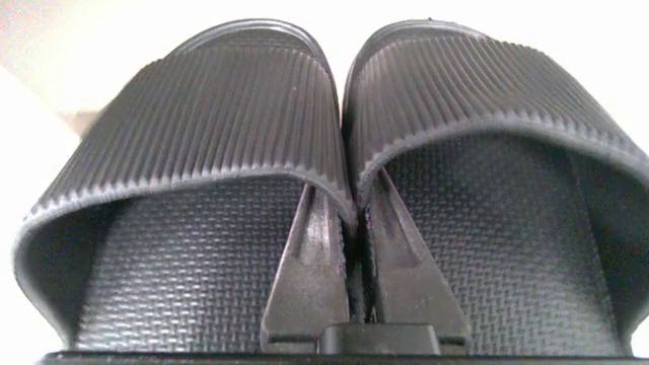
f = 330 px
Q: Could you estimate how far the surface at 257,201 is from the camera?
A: approx. 121mm
